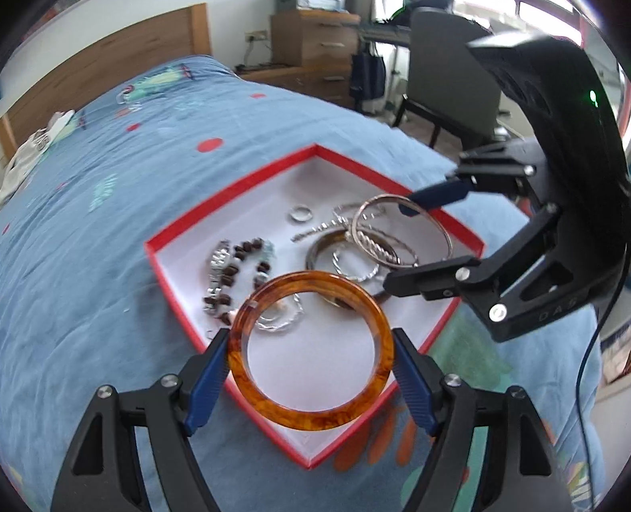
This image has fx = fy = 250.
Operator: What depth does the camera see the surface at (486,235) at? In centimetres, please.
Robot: 22 cm.
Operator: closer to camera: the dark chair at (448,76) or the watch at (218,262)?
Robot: The watch.
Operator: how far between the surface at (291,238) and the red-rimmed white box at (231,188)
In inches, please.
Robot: 3 in.
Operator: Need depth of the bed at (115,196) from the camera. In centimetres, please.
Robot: 27 cm.
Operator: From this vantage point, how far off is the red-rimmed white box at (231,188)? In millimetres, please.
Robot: 214 mm.
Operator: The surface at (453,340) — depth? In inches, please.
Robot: 6 in.
